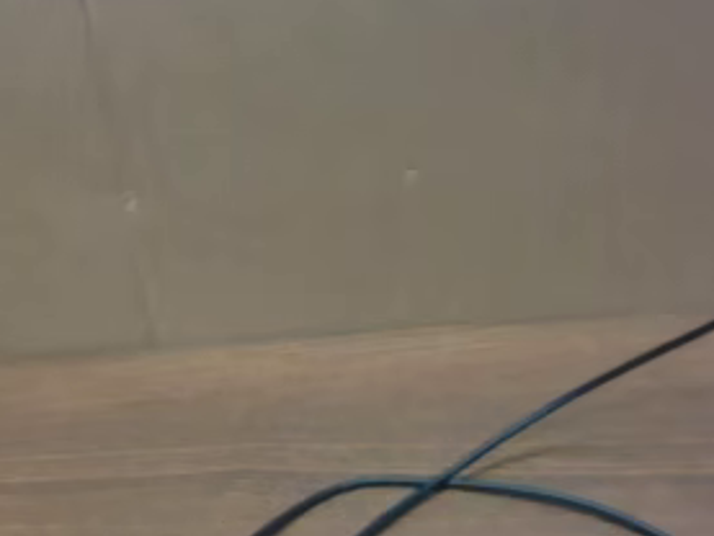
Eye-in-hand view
Operator: what is distance of point column 289, row 68 to the camera
Robot: 54.3 centimetres
Operator: What depth does the camera see point column 475, row 300 at?
Robot: 60.6 centimetres
Operator: i need the depth for point column 212, row 439
Robot: 50.7 centimetres
Operator: How far away does point column 333, row 289 sit from the point where this was shot?
Robot: 60.3 centimetres
Operator: How far are point column 212, row 439 and point column 228, row 235 from each other?
Robot: 15.2 centimetres
